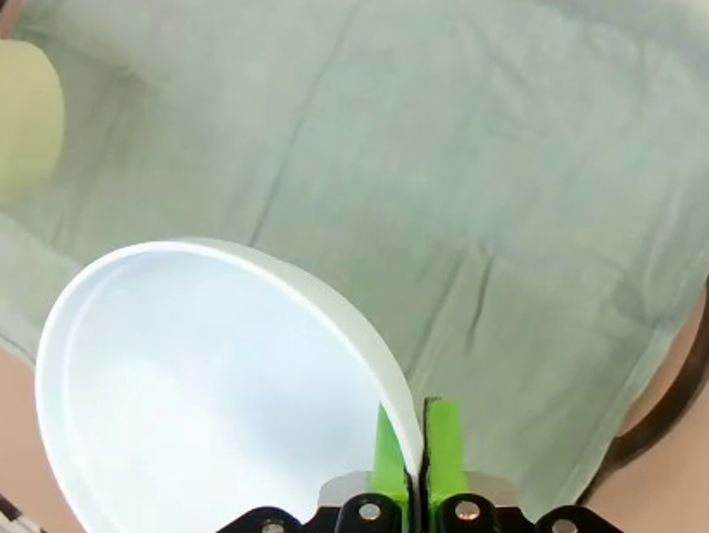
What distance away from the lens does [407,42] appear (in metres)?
0.272

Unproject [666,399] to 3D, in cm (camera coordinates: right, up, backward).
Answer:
(13.4, -5.8, -24.2)

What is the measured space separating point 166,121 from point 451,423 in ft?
0.773

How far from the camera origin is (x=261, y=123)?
29.6 cm

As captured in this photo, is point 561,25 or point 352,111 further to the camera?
point 352,111

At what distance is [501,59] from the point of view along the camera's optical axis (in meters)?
0.263

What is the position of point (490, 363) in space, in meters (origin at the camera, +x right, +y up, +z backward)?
(0.063, -0.045, -0.285)

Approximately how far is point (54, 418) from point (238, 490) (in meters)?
0.058

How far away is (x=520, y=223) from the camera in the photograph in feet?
0.891

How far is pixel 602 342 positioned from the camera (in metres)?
0.268

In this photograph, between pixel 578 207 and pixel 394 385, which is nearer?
pixel 394 385

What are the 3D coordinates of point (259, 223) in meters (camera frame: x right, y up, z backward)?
(-0.046, 0.021, -0.303)

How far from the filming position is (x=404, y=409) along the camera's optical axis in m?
0.128

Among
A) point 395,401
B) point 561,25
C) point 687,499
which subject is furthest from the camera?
point 687,499

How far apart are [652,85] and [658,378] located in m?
0.134

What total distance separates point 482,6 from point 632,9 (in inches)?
2.64

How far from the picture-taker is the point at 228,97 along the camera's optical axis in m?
0.298

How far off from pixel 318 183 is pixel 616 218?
0.138m

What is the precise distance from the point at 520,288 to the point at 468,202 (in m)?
0.046

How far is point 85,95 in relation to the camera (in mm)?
315

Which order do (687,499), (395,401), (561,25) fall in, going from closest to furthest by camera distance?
(395,401), (561,25), (687,499)

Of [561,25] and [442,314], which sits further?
[442,314]

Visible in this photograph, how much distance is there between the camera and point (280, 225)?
0.301 meters
